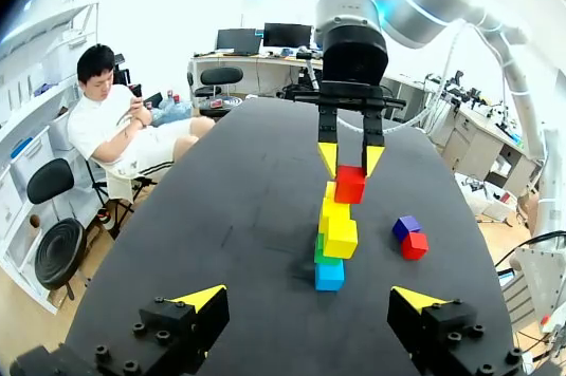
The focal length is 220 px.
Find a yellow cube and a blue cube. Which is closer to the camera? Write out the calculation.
Yellow cube: at (341, 243), depth ≈ 21.9 cm
Blue cube: at (329, 275), depth ≈ 25.1 cm
Comparison: 21.9 < 25.1
Closer: yellow cube
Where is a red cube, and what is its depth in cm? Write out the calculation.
Pixel: (350, 180)
Endpoints: (349, 203), (351, 166)
Span in pixels = √((351 − 349)² + (203 − 166)²) = 37 px
True span ≈ 4.1 cm
Depth = focal length × true span ÷ span in pixels = 220 × 4.1 ÷ 37 = 24.4 cm
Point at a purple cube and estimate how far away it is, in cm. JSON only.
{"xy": [406, 224], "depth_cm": 32.9}
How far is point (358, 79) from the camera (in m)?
0.223
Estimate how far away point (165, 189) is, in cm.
35.1
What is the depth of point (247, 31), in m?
2.256
